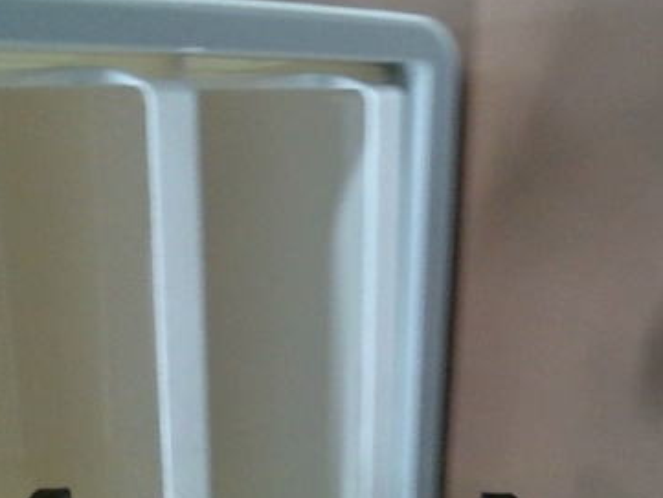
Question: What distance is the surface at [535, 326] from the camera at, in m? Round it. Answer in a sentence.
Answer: The image puts the surface at [535, 326] at a depth of 0.20 meters.

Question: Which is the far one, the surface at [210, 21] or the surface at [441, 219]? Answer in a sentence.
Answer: In terms of distance to the camera, between the surface at [210, 21] and the surface at [441, 219] the larger belongs to the surface at [441, 219].

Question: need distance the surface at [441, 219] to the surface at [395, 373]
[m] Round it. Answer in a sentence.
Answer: distance from the surface at [441, 219] to the surface at [395, 373] is roughly 0.05 meters

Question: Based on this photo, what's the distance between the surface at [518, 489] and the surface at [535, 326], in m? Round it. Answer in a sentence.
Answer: The direct distance between the surface at [518, 489] and the surface at [535, 326] works out to 0.05 meters.

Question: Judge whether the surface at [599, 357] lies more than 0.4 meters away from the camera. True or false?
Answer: false

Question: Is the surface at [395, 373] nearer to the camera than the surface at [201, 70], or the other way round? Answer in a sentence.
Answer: Between the surface at [201, 70] and the surface at [395, 373], the one closer to the camera is the surface at [201, 70].

